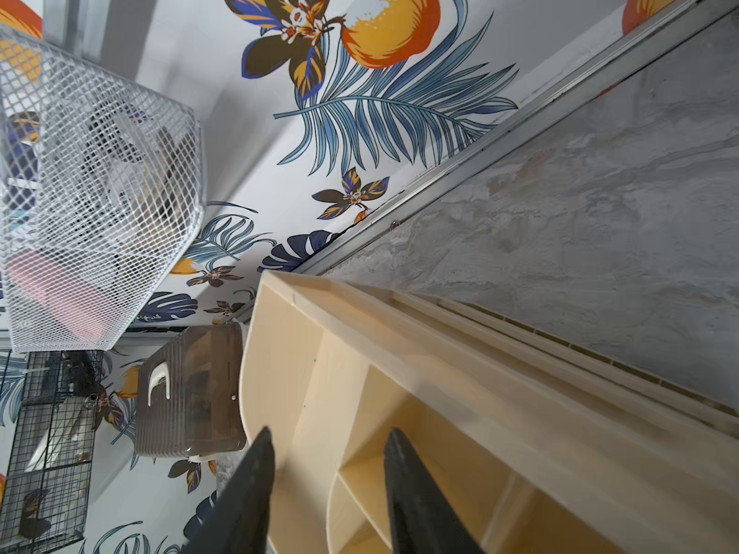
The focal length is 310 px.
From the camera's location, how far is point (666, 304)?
0.290 metres

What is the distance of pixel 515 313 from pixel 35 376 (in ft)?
3.010

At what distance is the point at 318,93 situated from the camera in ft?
1.035

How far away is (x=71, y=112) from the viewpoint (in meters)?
0.175

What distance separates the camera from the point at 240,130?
0.328 meters

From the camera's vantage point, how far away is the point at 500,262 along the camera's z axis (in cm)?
37.8

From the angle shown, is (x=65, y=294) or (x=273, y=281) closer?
(x=273, y=281)

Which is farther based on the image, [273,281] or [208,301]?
[208,301]

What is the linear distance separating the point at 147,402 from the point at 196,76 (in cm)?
55.5

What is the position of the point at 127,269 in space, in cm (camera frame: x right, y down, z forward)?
(-20.6, -0.6, 24.0)

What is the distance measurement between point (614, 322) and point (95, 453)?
979 mm

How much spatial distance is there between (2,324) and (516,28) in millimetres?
992

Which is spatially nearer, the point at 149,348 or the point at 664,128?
the point at 664,128

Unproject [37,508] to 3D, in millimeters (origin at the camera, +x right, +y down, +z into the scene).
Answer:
(-648, 422, 535)

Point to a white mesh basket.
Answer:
(93, 191)

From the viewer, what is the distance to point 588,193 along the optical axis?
13.13 inches

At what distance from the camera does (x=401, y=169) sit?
0.472m

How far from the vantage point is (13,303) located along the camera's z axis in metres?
0.234
